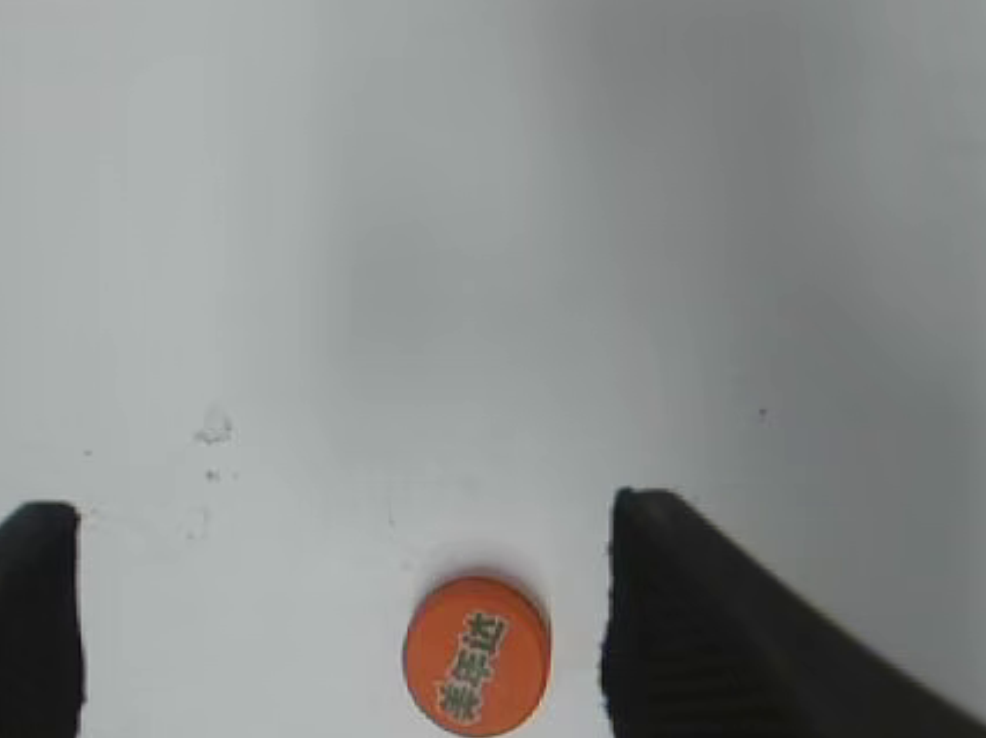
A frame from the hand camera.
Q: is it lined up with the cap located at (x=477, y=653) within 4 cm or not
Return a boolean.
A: false
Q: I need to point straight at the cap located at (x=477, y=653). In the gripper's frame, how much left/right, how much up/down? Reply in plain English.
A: The sideways and vertical offset from the gripper's axis to the cap located at (x=477, y=653) is 0.03 m right and 0.07 m down.
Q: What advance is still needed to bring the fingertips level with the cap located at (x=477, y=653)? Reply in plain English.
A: The remaining forward travel before the fingers are even with the cap located at (x=477, y=653) is 0.08 m.
